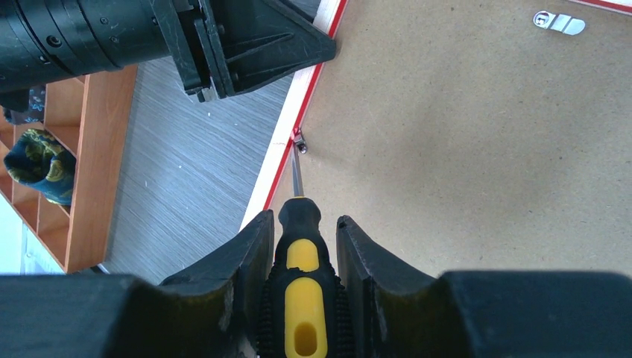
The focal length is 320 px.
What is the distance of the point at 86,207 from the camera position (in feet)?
1.306

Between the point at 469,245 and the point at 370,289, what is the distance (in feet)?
0.524

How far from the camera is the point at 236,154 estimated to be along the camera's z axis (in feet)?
1.001

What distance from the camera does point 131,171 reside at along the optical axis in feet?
1.303

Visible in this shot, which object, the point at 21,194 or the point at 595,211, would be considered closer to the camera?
the point at 595,211

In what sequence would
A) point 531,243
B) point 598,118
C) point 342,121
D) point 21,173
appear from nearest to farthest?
1. point 598,118
2. point 531,243
3. point 342,121
4. point 21,173

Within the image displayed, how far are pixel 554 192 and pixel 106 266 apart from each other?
53.3cm

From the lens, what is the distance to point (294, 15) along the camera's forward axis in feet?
0.641

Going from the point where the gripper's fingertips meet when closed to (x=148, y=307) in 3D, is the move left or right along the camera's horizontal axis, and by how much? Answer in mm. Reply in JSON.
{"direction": "left", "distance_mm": 18}

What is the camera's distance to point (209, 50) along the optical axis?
176 mm

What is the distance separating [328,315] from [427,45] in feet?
0.576

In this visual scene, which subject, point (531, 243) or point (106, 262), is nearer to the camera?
point (531, 243)

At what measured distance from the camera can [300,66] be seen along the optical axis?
0.221 meters

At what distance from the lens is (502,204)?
0.191 meters

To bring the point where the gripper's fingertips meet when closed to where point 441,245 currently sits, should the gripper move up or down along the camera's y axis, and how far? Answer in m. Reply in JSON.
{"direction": "down", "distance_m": 0.024}

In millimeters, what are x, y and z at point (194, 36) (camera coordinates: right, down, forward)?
(-64, -80, 175)

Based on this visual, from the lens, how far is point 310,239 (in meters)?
0.124

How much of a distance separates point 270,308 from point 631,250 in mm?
189

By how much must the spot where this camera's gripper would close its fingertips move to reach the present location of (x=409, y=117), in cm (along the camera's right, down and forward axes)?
(6.7, -6.1, 6.3)

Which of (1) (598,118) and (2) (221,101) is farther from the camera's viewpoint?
(2) (221,101)

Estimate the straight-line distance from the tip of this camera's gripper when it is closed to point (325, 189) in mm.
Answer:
106

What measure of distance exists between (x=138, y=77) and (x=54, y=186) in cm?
15.7

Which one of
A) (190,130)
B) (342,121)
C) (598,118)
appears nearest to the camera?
(598,118)

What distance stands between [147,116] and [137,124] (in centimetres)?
2.2

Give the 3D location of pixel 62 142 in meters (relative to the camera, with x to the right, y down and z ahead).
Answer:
(-0.298, -0.049, 0.380)

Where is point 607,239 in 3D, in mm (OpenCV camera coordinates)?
(157, 30, 169)

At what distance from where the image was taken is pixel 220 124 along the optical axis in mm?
310
